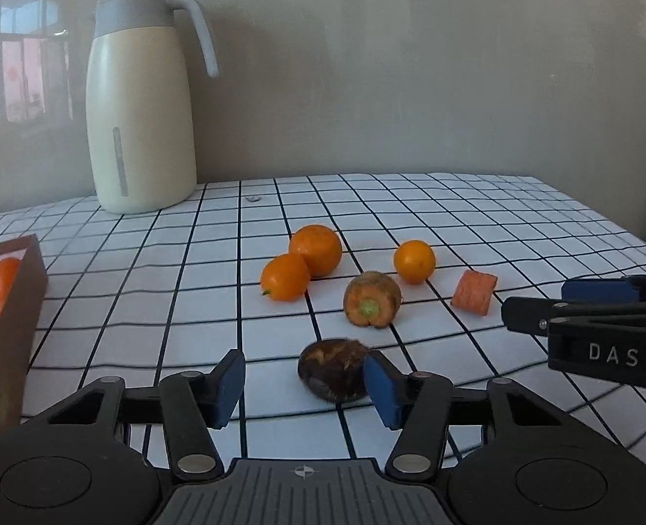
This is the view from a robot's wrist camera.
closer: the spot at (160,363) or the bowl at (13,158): not in frame
camera depth of the spot at (296,380): 188 mm
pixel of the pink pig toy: pink pig toy not visible
the spot at (39,193) distance to camera: 449 mm
pixel of the checked desk: (477,226)
